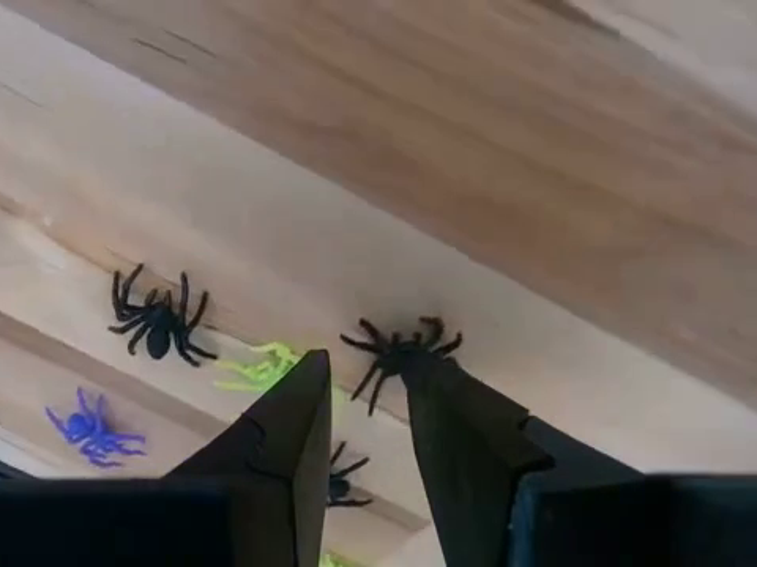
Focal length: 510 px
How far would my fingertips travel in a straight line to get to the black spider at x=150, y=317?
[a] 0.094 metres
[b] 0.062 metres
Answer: [b]
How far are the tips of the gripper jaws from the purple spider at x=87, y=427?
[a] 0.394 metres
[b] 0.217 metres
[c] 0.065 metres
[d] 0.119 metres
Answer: [d]
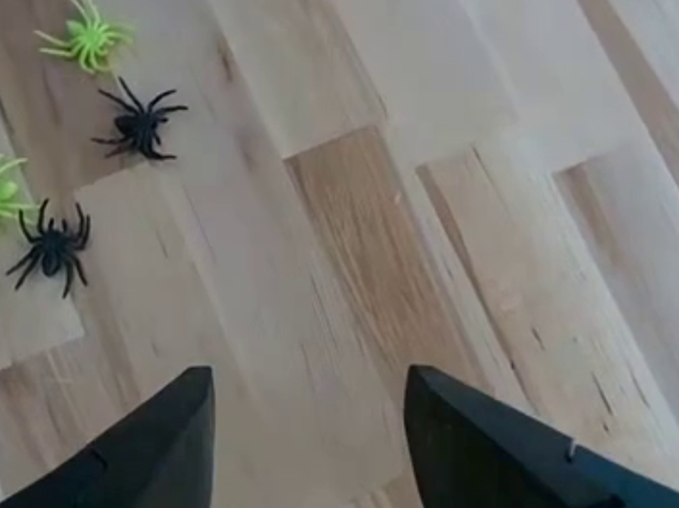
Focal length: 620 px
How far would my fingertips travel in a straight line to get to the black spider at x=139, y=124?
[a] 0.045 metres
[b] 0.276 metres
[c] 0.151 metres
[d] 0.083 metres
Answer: [c]
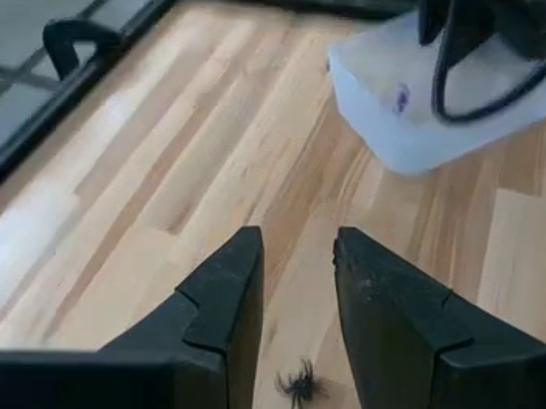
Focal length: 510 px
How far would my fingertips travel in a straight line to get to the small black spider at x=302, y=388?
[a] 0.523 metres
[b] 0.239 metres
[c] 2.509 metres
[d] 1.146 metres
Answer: [b]
